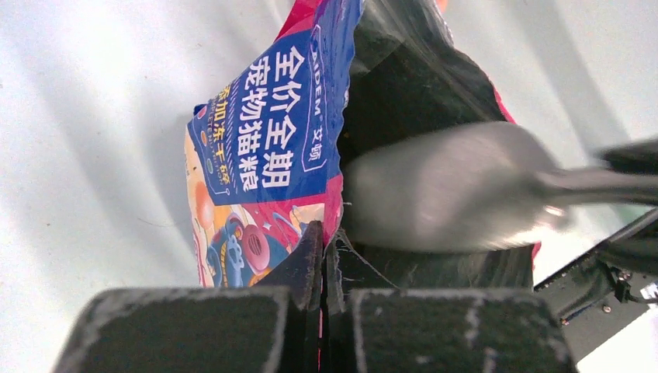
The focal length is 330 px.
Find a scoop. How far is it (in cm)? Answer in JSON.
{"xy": [465, 189], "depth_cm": 10.5}
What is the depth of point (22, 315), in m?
0.36
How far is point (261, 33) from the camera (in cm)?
43.2
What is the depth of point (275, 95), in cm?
16.0
